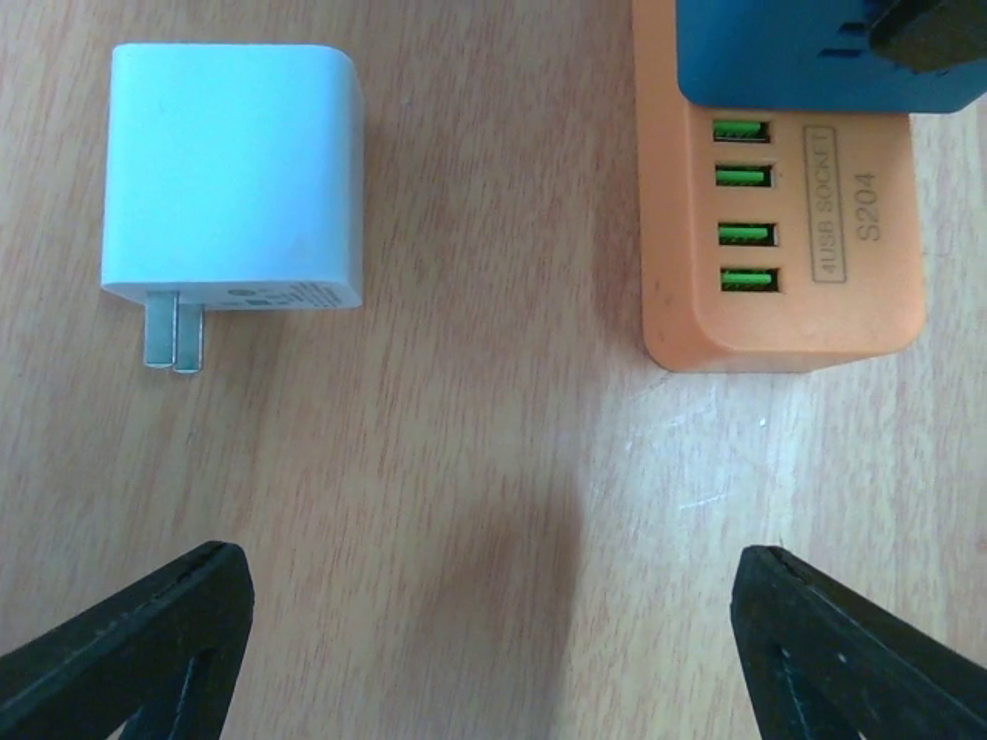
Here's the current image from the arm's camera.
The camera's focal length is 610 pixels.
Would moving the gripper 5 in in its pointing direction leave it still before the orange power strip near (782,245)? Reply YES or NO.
NO.
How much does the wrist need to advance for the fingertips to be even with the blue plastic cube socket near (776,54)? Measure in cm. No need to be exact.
5
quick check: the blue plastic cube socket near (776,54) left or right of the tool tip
right
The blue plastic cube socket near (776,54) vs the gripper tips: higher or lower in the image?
Higher.
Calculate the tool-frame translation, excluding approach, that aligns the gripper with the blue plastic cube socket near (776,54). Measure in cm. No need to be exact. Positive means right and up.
(5, 8)
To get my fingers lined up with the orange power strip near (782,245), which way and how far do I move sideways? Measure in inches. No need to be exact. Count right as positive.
2
